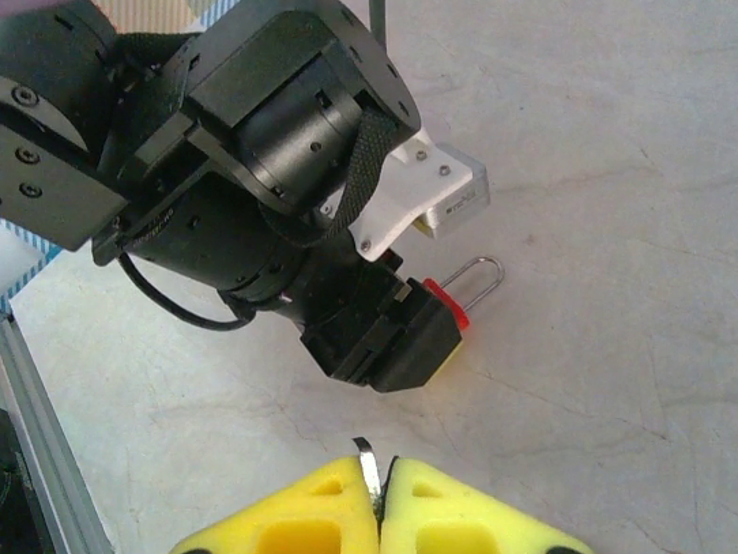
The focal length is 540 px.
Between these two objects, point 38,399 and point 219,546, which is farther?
point 38,399

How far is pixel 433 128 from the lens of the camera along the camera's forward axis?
1.571 ft

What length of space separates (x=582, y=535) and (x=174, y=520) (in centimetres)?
26.0

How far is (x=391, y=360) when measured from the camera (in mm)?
279

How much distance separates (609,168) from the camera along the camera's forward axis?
375 millimetres

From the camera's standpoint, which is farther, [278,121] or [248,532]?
[278,121]

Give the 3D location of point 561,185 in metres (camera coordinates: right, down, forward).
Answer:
(0.138, -0.065, 0.383)

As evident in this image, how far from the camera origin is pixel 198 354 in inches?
17.33

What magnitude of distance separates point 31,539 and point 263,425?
196 mm

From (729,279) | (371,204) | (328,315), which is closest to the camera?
(371,204)

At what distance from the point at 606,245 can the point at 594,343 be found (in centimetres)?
7.1

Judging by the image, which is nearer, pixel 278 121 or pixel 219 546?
pixel 219 546

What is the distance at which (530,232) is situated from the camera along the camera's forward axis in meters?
0.372

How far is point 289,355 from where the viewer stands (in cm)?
39.9

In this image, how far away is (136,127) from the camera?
180 millimetres

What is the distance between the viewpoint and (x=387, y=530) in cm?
6.7

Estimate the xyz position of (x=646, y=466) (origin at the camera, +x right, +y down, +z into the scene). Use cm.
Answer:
(13.8, 9.4, 26.1)

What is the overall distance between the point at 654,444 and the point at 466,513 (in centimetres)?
24.0

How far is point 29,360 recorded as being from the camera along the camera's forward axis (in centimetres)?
53.8

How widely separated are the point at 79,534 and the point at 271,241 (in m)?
0.307

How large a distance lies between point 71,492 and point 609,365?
40.2 centimetres

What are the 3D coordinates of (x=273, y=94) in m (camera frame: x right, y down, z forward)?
(-0.031, -0.059, 0.175)

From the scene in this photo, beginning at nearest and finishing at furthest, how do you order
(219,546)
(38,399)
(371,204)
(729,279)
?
(219,546) < (371,204) < (729,279) < (38,399)
